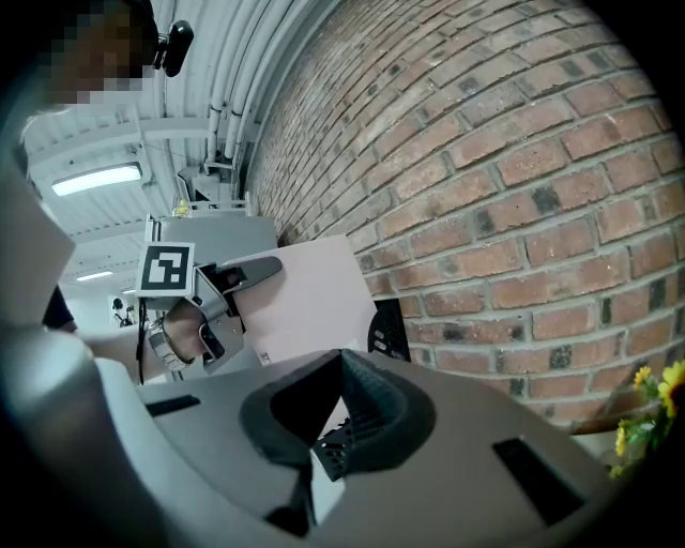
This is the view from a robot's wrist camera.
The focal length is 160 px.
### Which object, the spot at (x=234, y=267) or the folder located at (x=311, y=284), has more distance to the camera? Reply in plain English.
The folder located at (x=311, y=284), it's more distant.

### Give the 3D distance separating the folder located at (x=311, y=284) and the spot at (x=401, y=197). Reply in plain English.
I'd say 0.241 metres.

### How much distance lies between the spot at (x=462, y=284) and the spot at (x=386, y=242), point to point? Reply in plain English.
Around 0.172 metres.

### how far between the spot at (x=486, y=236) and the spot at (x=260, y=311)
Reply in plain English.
That's roughly 0.351 metres.

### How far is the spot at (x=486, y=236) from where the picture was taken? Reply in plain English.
The depth is 0.194 metres.

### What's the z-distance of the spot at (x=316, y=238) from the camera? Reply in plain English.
The camera is 0.562 metres from the spot at (x=316, y=238).

